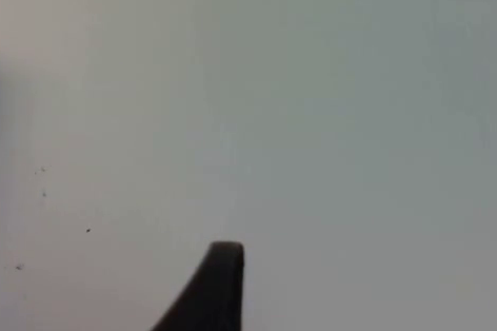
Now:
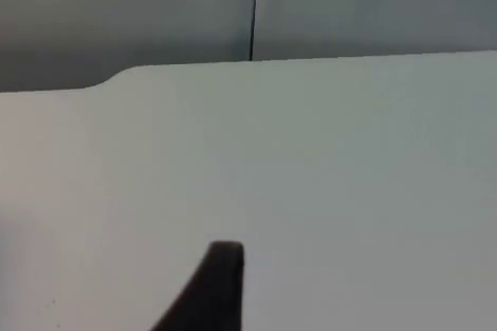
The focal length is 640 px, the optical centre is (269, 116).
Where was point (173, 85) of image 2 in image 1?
out of view
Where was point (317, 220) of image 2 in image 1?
[319, 139]
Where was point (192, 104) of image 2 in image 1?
[208, 3]
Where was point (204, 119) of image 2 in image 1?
[219, 20]
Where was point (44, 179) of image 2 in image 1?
[49, 53]
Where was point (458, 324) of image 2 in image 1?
[443, 259]
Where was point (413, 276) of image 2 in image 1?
[406, 208]
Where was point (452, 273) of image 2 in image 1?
[444, 211]
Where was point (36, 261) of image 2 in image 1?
[32, 132]
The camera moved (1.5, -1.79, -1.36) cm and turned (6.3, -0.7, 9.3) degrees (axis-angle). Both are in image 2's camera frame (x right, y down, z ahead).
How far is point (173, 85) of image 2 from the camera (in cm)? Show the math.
Same point in image 1: out of view, so can't triangulate
Depth by eye ≈ 64.5 cm
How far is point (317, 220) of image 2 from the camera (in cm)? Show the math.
Same point in image 1: (319, 139)
Lens distortion: small
Without the rotation = (319, 139) rotated by (-6.3, 0.7, -9.3) degrees = (336, 201)
Parallax in x = 336 - 317 = 19 px
Pixels from centre = 336 - 269 = 67 px
Depth = (focal length × move right - pixels from centre × move ahead) / parallax = (640 × 1.5 - 67 × (-1.36)) / 19 = (960 - (-91.12)) / 19 = 1051.12 / 19 = 55.3 cm
